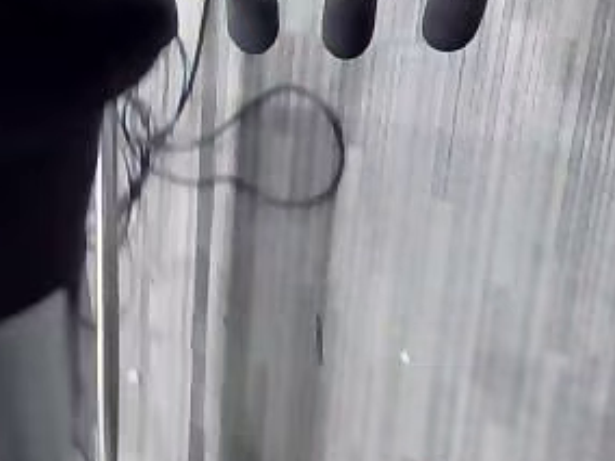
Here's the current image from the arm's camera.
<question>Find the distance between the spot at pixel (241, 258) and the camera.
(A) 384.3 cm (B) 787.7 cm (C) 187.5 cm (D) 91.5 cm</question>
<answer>(D)</answer>
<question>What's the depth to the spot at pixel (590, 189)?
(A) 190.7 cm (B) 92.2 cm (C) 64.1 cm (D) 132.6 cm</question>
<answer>(C)</answer>
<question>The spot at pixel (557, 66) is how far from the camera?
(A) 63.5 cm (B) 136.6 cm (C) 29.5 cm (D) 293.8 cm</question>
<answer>(A)</answer>
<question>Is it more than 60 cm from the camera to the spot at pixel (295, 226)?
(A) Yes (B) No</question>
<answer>(A)</answer>
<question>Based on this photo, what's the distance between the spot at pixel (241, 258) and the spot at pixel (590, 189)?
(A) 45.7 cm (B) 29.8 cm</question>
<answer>(A)</answer>
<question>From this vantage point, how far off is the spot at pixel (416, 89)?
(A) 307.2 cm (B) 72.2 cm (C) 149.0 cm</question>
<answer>(B)</answer>
